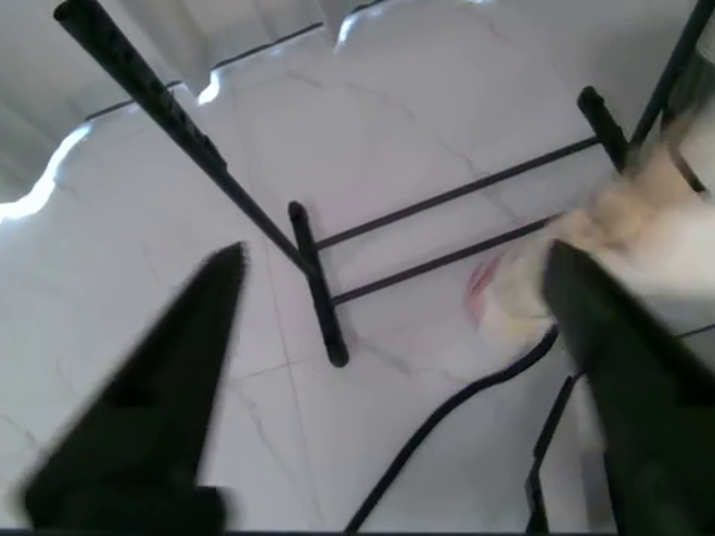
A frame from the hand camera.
Can you tell me which is farther away, the spot at pixel <246, 70> or the spot at pixel <347, 375>? Tell me briefly. -> Looks like the spot at pixel <246, 70>.
The spot at pixel <48, 282> — depth? Tell me briefly. -> It's roughly 118.9 centimeters from the lens.
Check whether the spot at pixel <243, 480> lies at a greater depth than the spot at pixel <116, 280>. Reply YES or NO. -> NO
